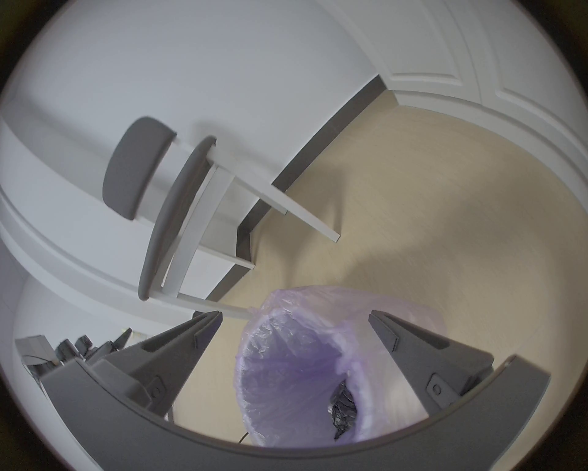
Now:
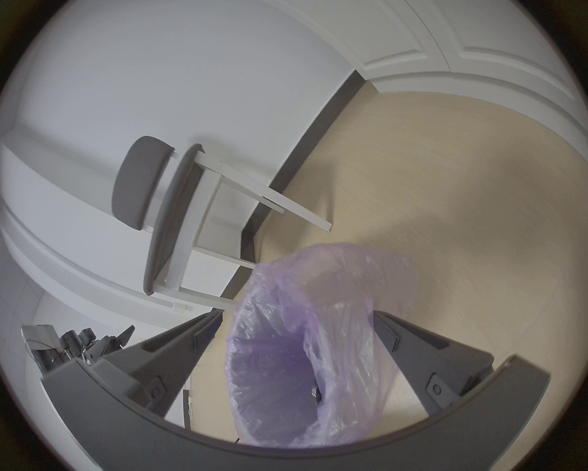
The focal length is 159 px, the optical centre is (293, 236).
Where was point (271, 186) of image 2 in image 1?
[274, 183]
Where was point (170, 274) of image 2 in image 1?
[168, 277]
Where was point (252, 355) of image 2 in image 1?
[262, 371]
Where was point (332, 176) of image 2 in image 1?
[342, 184]
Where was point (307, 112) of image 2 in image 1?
[322, 112]
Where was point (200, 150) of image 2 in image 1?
[214, 144]
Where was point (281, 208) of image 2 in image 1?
[284, 209]
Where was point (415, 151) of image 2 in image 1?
[432, 175]
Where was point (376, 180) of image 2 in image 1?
[390, 197]
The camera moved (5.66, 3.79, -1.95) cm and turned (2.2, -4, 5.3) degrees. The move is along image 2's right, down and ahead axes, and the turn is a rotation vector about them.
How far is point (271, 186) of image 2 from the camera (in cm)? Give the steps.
Same point in image 1: (274, 183)
Lens distortion: small
Without the rotation = (274, 183) rotated by (-2.2, 4, -5.3) degrees = (281, 191)
Disparity in x = 281 − 271 = 10 px
Pixels from centre = 281 − 293 = -12 px
Depth = (focal length × move right − pixels from centre × move ahead) / disparity = (159 × 5.66 − (-12) × (-1.95)) / 10 = (899.94 − 23.4) / 10 = 876.54 / 10 = 87.7 cm
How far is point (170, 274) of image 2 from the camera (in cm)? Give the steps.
Same point in image 1: (168, 277)
Lens distortion: too large to triangulate
Estimated depth ≈ 32.3 cm
